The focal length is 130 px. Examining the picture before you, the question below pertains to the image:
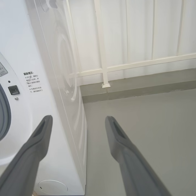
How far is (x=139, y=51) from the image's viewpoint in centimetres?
129.0

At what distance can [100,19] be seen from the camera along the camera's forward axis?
1.12 metres

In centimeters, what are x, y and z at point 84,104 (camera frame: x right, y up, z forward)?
(-13.4, -5.5, 122.3)

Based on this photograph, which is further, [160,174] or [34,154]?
[160,174]

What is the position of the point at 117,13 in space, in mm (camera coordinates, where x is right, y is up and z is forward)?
(145, 676, 1163)

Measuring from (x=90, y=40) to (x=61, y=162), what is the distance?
1101 mm

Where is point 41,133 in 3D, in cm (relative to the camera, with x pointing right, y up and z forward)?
(-3.7, -2.3, 8.2)

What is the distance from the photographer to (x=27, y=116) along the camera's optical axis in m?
0.33

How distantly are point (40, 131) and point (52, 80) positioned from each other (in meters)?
0.24

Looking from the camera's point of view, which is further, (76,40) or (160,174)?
(76,40)

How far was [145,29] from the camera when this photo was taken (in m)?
1.21

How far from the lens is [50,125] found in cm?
9.3

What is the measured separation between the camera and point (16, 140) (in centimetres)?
37.0

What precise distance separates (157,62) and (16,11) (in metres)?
1.25

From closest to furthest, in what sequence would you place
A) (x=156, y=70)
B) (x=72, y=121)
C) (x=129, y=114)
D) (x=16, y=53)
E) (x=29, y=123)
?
(x=16, y=53) → (x=29, y=123) → (x=72, y=121) → (x=129, y=114) → (x=156, y=70)

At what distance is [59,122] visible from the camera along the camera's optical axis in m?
0.33

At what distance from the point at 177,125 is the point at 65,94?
0.72m

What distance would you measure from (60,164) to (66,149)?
7.1 cm

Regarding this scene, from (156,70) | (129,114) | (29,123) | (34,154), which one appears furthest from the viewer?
(156,70)

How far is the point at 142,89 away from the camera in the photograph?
120.5cm

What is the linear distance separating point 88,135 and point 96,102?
0.44 m

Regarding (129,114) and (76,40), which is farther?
(76,40)

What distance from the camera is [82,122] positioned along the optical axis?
0.68 metres
